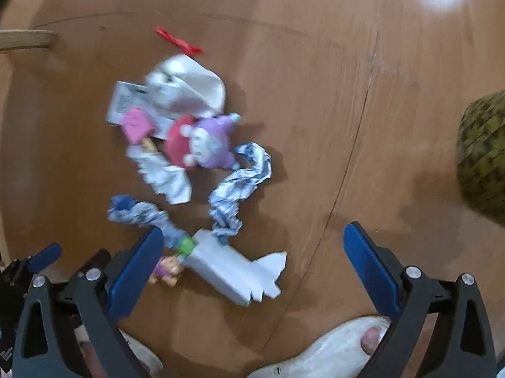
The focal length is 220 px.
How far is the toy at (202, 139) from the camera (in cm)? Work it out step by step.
Real size: about 4.8 cm
Edge pixels: (202, 119), (202, 166)
Size in the image = 166 - 119 = 47 px
Depth = focal length * real size / size in the image = 220 * 4.8 / 47 = 22.5 cm
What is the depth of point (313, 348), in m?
0.245
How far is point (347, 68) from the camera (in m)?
0.228
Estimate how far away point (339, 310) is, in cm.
25.0
